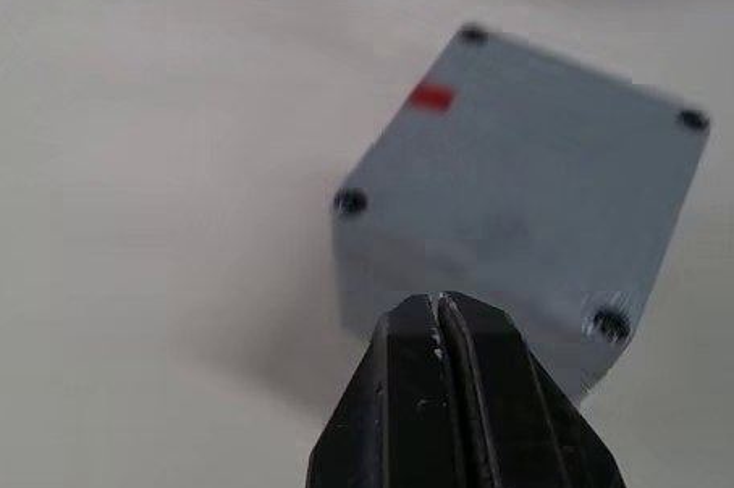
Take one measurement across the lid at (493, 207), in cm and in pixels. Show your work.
True size ~ 7.0 cm
Endpoints: (362, 159), (659, 269)
Apparent size = sqrt((659 - 362)**2 + (269 - 159)**2) = 317 px
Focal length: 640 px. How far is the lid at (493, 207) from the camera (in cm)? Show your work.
Distance = focal length * true size / apparent size = 640 * 7.0 / 317 = 14.1 cm
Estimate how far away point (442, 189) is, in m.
0.144
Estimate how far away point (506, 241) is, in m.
0.136
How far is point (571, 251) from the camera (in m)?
0.135
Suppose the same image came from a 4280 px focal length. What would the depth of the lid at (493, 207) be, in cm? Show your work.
Distance = focal length * true size / apparent size = 4280 * 7.0 / 317 = 94.5 cm
